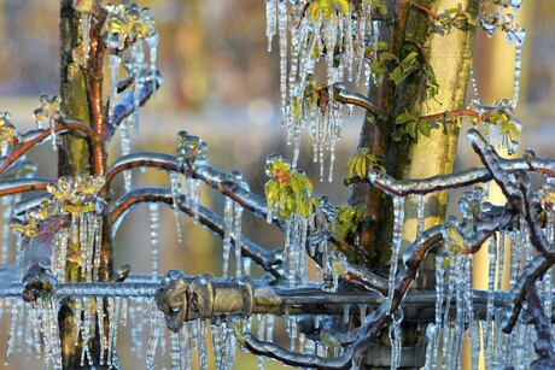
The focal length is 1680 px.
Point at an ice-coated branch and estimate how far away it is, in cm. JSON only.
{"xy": [203, 221], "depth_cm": 166.6}
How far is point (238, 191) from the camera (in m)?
1.556
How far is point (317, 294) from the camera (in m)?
1.391
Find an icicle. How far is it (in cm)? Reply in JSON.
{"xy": [490, 300], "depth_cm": 135.2}
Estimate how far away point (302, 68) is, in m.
1.448
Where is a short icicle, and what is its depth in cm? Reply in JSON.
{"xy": [395, 245], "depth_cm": 137.2}
